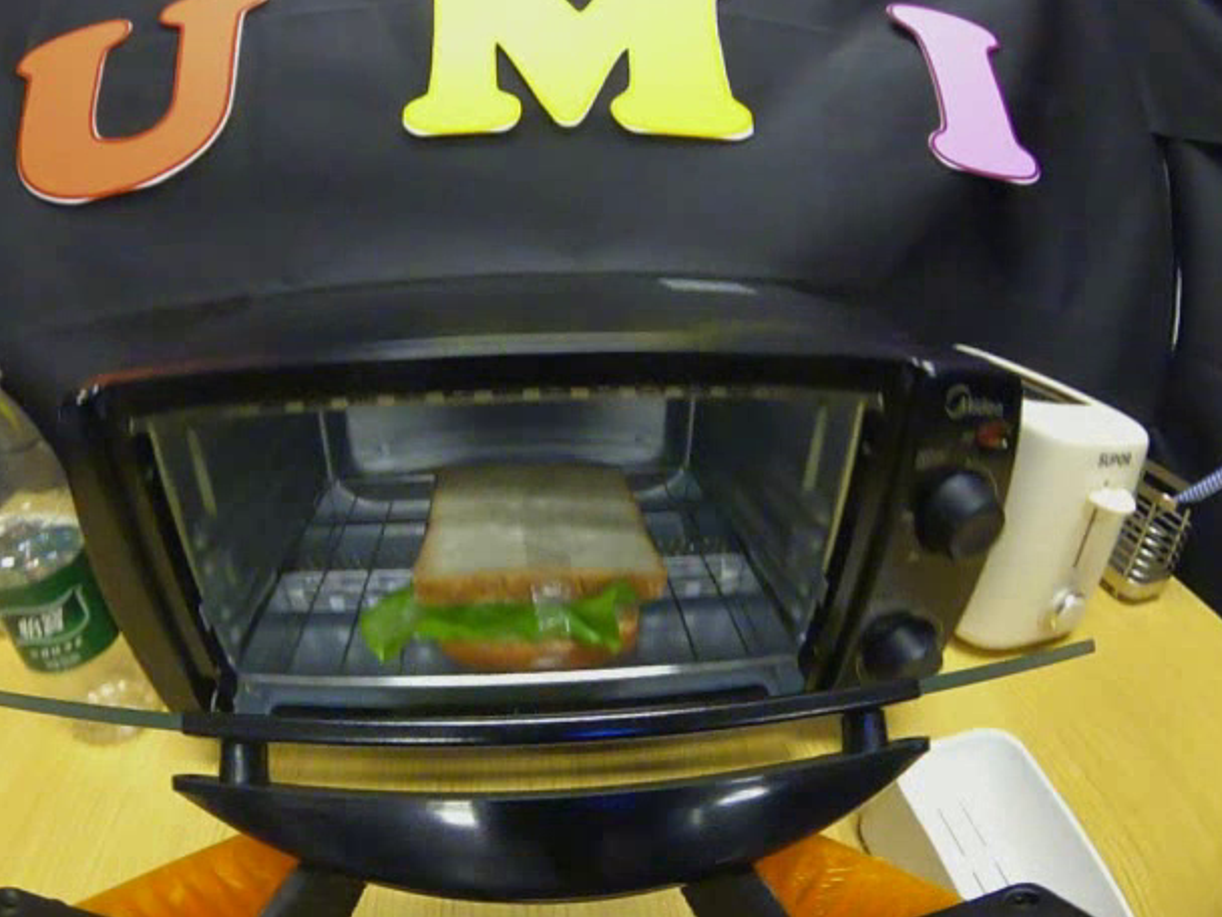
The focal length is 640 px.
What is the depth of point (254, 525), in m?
0.280
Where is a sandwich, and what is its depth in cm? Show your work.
Position in the image: (533, 566)
Opposite edges: (415, 568), (662, 568)
Size in pixels = 662 − 415 = 247 px
Actual size ≈ 9.6 cm
Distance = focal length × actual size ÷ size in pixels = 640 × 9.6 ÷ 247 = 24.9 cm
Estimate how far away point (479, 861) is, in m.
0.091
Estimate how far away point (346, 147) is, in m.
0.464
